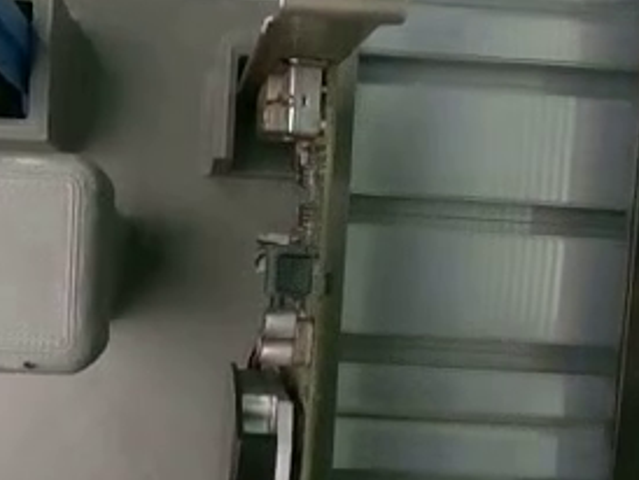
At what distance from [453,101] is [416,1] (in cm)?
3.0

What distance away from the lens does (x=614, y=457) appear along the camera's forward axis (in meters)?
0.261

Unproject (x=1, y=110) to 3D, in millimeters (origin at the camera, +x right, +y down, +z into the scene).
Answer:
(-77, -31, 218)

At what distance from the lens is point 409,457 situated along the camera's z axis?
0.271 m

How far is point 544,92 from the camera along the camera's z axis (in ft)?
0.906

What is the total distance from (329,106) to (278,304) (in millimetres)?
44

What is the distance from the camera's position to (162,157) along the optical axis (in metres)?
0.258

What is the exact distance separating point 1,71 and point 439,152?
12.8 cm

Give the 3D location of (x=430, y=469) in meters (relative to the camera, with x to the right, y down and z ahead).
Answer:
(0.032, 0.068, 0.271)

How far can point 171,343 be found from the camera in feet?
0.846

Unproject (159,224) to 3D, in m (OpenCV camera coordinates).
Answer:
(-0.045, -0.004, 0.258)

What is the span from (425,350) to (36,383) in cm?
11.3

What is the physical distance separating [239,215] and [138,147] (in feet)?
0.111

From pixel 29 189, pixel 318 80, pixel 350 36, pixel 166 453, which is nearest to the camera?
pixel 29 189

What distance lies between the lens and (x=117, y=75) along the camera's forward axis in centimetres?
25.7

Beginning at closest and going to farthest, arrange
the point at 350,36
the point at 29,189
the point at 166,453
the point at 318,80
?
the point at 29,189
the point at 350,36
the point at 318,80
the point at 166,453

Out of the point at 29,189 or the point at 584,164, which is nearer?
the point at 29,189

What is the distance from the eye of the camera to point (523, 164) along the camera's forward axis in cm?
27.5

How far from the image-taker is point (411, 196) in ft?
0.892

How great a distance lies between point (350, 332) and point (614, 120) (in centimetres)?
9.6

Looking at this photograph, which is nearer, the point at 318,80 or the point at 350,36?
the point at 350,36

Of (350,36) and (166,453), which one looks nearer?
(350,36)

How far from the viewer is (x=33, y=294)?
115 mm
